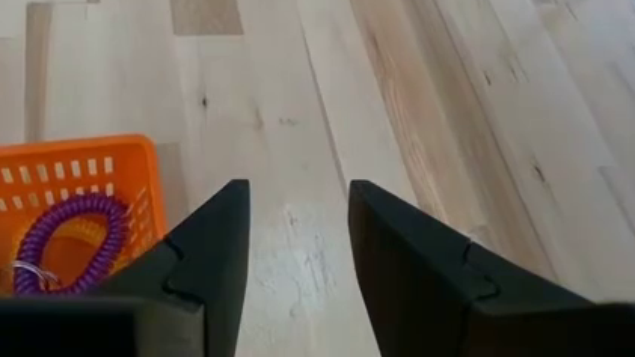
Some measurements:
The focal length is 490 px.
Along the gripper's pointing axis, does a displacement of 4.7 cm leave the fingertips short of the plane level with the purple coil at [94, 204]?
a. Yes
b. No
a
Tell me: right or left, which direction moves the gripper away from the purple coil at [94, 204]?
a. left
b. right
b
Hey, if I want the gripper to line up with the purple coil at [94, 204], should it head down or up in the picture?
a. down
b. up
a
